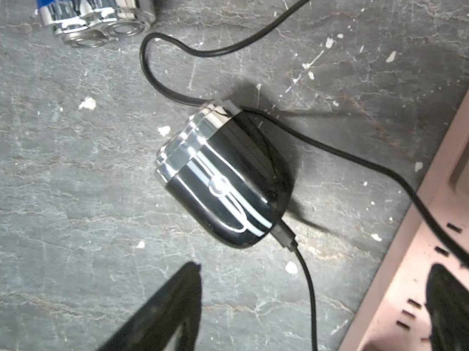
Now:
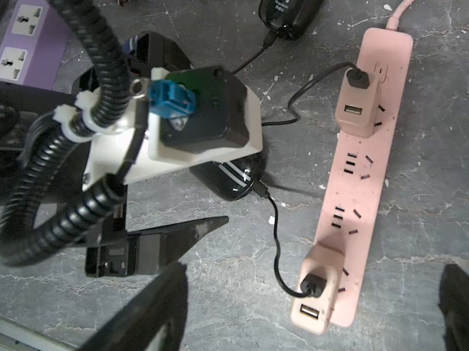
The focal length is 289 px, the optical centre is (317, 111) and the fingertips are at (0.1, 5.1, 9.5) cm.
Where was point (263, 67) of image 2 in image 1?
[308, 18]
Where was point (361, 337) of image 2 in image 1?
out of view
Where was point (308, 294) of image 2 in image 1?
out of view
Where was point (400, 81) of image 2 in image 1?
out of view
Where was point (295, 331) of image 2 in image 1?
out of view
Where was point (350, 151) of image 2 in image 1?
[453, 220]
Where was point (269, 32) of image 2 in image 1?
out of view
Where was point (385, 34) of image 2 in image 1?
out of view
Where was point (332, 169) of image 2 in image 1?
[409, 232]
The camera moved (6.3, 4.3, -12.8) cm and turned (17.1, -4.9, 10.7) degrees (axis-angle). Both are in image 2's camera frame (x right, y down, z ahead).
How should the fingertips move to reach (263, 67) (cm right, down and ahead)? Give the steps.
Match in image 1: (308, 18)
Lens distortion: small
With the camera's turn undone = (308, 18) rotated by (-17.1, 4.9, -10.7) degrees = (324, 108)
Disparity in x = 324 - 263 = 61 px
Pixels from centre = 324 - 317 = 7 px
Depth = (focal length × move right - pixels from centre × move ahead) / disparity = (289 × 6.3 - 7 × (-12.8)) / 61 = (1820.7 - (-89.6)) / 61 = 1910.3 / 61 = 31.3 cm
Right of the camera ≈ -5.9 cm
Down from the camera ≈ -4.4 cm
Offset = (right, down, depth) - fingertips = (-5.9, -4.4, 31.3) - (0.1, 5.1, 9.5) = (-6.0, -9.5, 21.8) cm
Between the fingers? no
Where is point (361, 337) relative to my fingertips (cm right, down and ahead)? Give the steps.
Match in image 1: out of view, so can't triangulate
Depth ≈ 24.4 cm
Right of the camera ≈ 3.7 cm
Down from the camera ≈ 17.9 cm
Offset = (right, down, depth) - fingertips = (3.7, 17.9, 24.4) - (0.1, 5.1, 9.5) = (3.6, 12.8, 14.9) cm
Between the fingers? no
